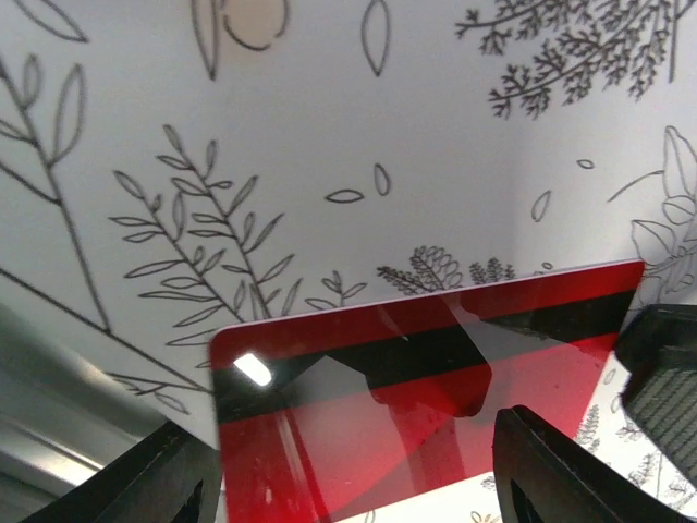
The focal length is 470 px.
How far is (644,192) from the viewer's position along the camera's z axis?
0.084 metres

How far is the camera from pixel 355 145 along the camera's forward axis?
0.060m

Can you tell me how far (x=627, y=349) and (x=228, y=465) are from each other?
0.285ft

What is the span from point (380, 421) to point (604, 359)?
0.056m

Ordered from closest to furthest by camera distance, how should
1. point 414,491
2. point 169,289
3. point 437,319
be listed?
point 169,289, point 437,319, point 414,491

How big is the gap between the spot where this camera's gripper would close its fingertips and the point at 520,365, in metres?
0.035

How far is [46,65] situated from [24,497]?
3.22 inches

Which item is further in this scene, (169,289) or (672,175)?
(672,175)

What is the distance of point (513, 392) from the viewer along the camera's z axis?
0.099m

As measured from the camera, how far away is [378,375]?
8.2 cm

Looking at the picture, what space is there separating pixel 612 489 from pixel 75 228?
0.239 feet

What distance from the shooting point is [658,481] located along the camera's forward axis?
15.5 cm

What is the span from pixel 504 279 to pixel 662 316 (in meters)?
0.043

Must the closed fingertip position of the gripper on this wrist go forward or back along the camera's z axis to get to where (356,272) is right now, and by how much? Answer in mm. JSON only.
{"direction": "back", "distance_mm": 26}

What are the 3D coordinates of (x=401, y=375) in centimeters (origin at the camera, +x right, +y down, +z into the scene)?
(0.9, 2.0, 8.4)

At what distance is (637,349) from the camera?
4.00 inches

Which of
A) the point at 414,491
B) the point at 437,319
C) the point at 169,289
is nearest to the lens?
the point at 169,289

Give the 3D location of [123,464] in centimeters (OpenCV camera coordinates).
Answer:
(-3.2, 2.9, 6.7)

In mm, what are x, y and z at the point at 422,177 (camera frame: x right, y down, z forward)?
(10, -12, 66)

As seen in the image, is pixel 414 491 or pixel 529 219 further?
pixel 414 491

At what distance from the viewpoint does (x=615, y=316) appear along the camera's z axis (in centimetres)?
9.9

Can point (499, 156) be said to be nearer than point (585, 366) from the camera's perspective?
Yes

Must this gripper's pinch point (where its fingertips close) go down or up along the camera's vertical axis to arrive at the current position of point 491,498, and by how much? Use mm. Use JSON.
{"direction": "down", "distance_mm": 26}

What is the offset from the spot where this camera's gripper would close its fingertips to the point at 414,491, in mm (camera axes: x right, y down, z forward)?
(12, 17, 9)

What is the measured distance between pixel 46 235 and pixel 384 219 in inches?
1.64

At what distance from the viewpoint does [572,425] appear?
0.379 ft

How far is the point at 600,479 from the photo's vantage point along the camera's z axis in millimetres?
62
